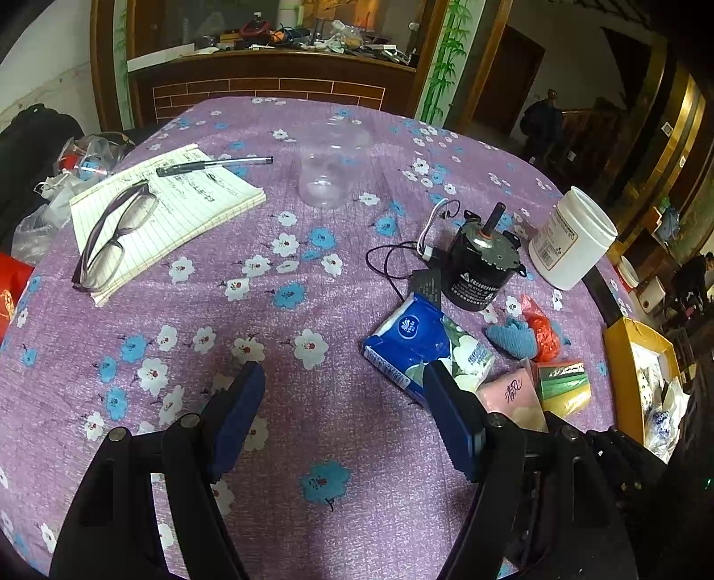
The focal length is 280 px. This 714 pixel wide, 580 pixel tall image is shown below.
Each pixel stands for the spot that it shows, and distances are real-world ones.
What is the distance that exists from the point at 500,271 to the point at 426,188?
0.609 ft

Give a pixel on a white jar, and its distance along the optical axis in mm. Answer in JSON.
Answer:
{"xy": [570, 241], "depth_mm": 223}

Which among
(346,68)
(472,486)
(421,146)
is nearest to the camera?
(472,486)

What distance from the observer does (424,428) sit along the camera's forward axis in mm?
155

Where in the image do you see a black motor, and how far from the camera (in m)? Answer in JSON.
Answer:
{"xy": [480, 267], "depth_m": 0.188}

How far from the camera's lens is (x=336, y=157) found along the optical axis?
0.728ft

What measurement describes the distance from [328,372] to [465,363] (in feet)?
0.283

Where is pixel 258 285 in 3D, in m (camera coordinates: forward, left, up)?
(0.192, 0.061, 0.005)

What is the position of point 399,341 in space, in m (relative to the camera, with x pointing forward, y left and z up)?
(0.166, -0.035, -0.030)

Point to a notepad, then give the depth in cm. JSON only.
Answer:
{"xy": [178, 209], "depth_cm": 22.4}

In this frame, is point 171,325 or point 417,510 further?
point 171,325

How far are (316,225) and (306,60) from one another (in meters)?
0.911

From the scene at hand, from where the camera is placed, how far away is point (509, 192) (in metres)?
0.393

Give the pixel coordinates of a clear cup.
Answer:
(330,169)

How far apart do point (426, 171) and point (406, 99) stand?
821 millimetres

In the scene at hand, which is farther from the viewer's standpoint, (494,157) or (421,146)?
(494,157)

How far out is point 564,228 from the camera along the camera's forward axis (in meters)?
0.227

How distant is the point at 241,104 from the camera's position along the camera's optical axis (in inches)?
16.54

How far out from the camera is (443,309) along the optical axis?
0.703 feet

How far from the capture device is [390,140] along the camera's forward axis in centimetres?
39.6

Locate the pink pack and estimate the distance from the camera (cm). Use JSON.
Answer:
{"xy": [512, 394], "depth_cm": 14.9}

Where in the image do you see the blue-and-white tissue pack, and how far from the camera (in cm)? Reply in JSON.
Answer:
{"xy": [414, 343], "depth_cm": 16.4}

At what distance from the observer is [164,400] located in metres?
0.135
